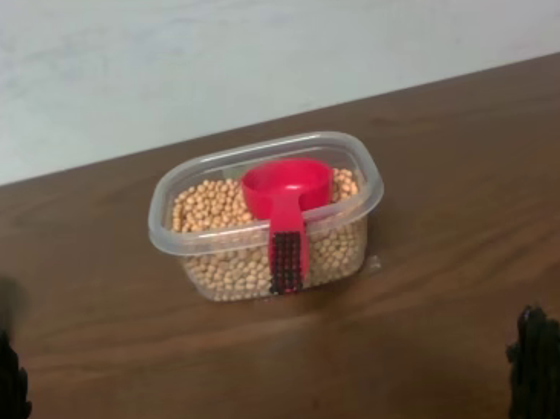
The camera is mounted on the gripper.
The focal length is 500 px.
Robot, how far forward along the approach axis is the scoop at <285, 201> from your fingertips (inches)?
8.3
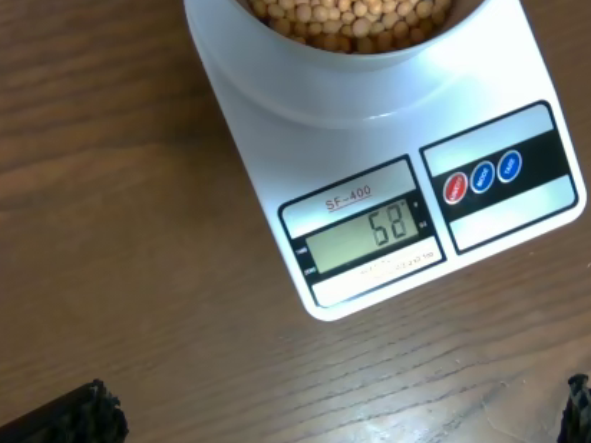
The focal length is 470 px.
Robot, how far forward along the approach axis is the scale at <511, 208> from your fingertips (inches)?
5.7
